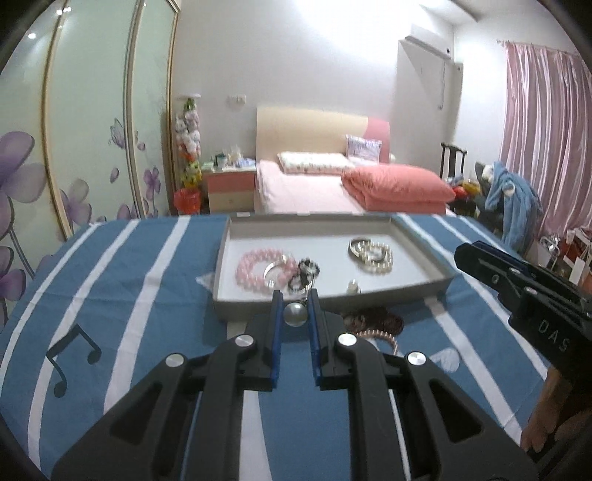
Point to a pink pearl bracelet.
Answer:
(385,337)

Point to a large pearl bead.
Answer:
[295,315]

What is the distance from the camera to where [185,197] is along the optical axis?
179.7cm

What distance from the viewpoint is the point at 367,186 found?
1315 millimetres

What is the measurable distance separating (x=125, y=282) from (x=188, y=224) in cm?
18.8

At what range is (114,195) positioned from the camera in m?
1.00

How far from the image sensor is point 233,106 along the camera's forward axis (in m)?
1.85

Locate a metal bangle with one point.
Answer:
(372, 254)

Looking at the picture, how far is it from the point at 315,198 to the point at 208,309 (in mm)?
1241

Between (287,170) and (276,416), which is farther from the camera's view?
(287,170)

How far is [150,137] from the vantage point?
55.32 inches

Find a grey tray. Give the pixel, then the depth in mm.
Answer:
(426, 255), 337 mm

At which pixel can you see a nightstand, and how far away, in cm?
(231, 187), 192.8 cm

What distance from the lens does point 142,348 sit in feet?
0.60

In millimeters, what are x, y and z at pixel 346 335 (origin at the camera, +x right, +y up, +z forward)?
(19, -35, 79)

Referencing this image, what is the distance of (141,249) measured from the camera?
33.5cm

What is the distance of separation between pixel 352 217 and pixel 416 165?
273.7 centimetres

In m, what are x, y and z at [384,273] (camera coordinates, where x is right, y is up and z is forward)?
(0.135, -0.050, 0.327)

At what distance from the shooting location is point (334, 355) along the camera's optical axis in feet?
0.24

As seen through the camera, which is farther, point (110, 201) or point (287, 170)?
point (287, 170)

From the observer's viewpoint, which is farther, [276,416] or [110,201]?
[110,201]

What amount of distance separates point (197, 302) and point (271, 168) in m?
1.84

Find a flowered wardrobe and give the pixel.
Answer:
(74,148)
